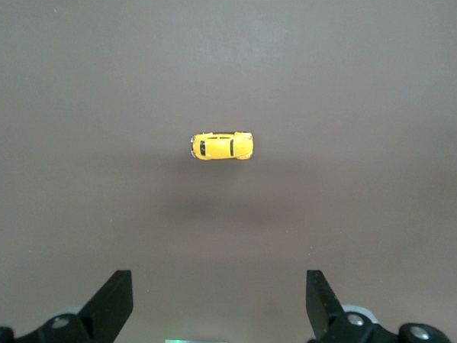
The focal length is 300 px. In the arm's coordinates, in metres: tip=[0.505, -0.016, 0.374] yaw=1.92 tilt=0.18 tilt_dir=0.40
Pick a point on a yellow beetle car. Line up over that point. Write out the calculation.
Yellow beetle car: at (235, 144)
Going straight down, the gripper lands at: (230, 144)
Offset right in the image ~ 0.009 m
Offset up in the image ~ -0.002 m
Image right, in the arm's axes = (cos(yaw), sin(yaw)) = (cos(1.92), sin(1.92)) = (-0.342, 0.940)
Image up, in the arm's axes = (-sin(yaw), cos(yaw)) = (-0.940, -0.342)
Move = offset right * image right + offset up * image up = 0.009 * (-0.342, 0.940) + (-0.002) * (-0.940, -0.342) = (-0.001, 0.009) m
Goal = tip + move = (0.505, -0.016) + (-0.001, 0.009) = (0.504, -0.007) m
Distance to move = sqrt((-0.001)**2 + 0.009**2) = 0.009 m
Already lined up (within 0.02 m)? 0.009 < 0.02, so yes
